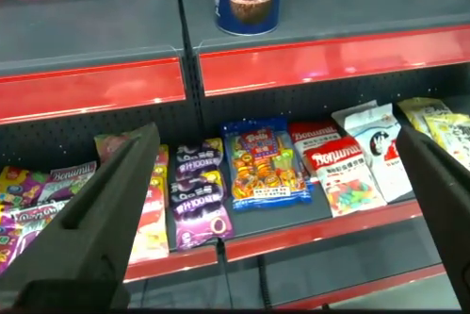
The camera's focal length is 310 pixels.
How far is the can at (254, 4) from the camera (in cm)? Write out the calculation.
Physical size ≈ 6.1 cm
Edges: (215, 4), (279, 4)
Size in the image = 279 - 215 = 64 px
Distance from the camera = focal length × physical size / size in the image = 310 × 6.1 / 64 = 29.5 cm
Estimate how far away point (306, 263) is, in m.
1.012
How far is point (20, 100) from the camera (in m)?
0.270
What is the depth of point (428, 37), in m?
0.322
